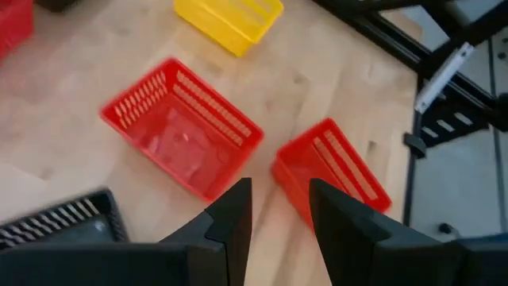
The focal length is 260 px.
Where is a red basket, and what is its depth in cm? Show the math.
Pixel: (171, 115)
Edges: (154, 161), (212, 90)
Size in pixels = sqrt((212 - 154)^2 + (161 - 90)^2) = 92 px
Actual size: about 11.3 cm
Depth = focal length * actual size / size in pixels = 260 * 11.3 / 92 = 31.9 cm
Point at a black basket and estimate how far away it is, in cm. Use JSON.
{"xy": [82, 222], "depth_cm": 26.2}
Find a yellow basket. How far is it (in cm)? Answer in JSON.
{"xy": [235, 15], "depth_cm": 44.0}
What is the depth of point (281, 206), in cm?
35.2
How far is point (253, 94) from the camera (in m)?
0.403
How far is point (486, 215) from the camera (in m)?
1.792
